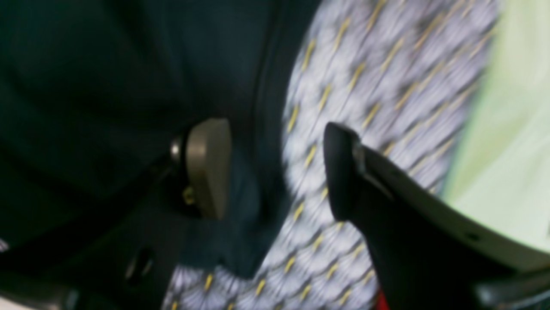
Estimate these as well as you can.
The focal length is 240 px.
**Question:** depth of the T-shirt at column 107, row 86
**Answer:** Approx. 13.2cm.

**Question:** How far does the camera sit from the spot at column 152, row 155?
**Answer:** Approx. 14.4cm.

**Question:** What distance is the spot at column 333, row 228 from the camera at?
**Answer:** Approx. 19.0cm.

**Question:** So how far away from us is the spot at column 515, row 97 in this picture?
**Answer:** Approx. 21.9cm.

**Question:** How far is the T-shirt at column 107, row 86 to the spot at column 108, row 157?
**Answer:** Approx. 4.1cm.

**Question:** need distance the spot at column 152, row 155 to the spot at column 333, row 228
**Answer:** Approx. 14.3cm.

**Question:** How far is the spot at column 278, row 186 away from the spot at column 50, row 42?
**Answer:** Approx. 15.3cm.

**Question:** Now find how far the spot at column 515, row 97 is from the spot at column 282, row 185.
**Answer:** Approx. 23.9cm.

